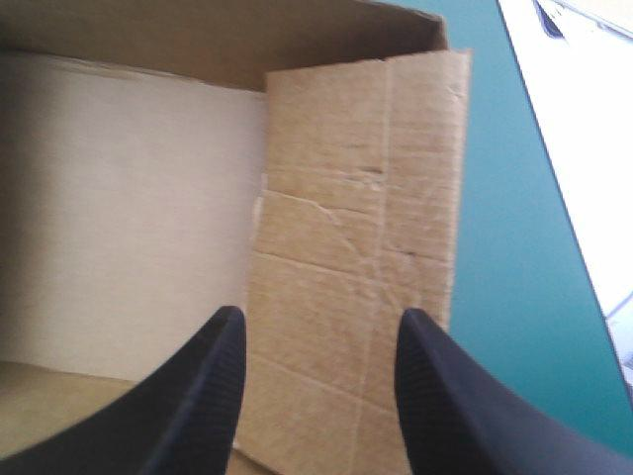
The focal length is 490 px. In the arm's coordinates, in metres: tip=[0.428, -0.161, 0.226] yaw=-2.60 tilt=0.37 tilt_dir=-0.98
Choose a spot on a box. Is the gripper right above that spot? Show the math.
Box: pixel (135, 188)
Where the gripper would land: (321, 271)
Gap right in the picture ≈ -0.107 m
Gap up in the picture ≈ 0.045 m
Picture right, in the arm's axes = (cos(yaw), sin(yaw)) = (cos(-2.60), sin(-2.60)) = (-0.857, -0.516)
Picture up, in the arm's axes = (-sin(yaw), cos(yaw)) = (0.516, -0.857)
Move = gap right × picture right + gap up × picture up = -0.107 × (-0.857, -0.516) + 0.045 × (0.516, -0.857) = (0.115, 0.017) m
New position = tip + move = (0.428, -0.161) + (0.115, 0.017) = (0.543, -0.144) m
Distance to move = √(0.115² + 0.017²) = 0.116 m
Lined up (within 0.02 m)? 0.116 ≥ 0.02, so no
